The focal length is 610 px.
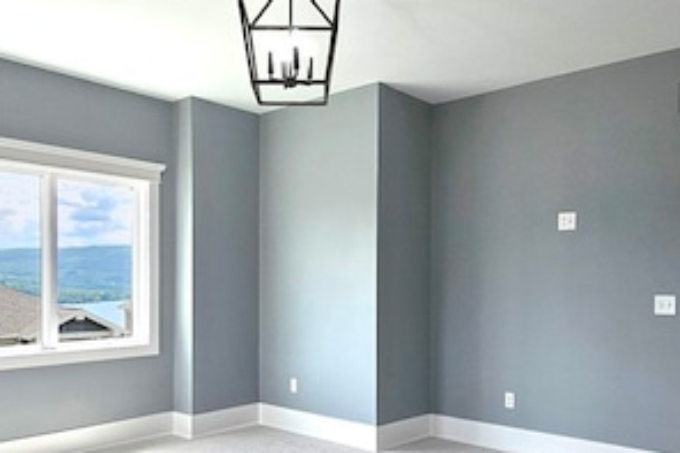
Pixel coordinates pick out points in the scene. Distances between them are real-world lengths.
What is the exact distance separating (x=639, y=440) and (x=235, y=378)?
319 centimetres

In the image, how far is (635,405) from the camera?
4.00 meters

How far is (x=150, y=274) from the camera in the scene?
503 centimetres

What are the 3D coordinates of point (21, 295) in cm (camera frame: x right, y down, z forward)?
(-230, 52, 436)

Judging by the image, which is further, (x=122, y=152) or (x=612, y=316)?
(x=122, y=152)

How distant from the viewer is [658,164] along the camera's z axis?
4.09 metres

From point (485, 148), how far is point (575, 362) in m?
1.79

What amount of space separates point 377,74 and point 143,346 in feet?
9.27

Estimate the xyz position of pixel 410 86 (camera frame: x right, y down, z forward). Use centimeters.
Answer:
(54, -105, 486)

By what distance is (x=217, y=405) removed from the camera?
506 centimetres

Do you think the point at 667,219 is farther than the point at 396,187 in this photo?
No

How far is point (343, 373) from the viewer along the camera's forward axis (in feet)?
15.6

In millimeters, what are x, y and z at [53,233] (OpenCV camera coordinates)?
(-2128, 74, 4542)

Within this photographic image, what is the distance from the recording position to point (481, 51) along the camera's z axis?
415 centimetres

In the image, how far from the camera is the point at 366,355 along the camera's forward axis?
464cm

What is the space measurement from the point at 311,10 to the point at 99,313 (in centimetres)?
293

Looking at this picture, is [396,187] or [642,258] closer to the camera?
[642,258]

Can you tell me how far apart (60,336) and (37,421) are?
64 cm

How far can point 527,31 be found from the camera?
3.80 metres

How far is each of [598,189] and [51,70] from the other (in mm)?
4006

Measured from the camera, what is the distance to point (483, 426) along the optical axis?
4.69 meters
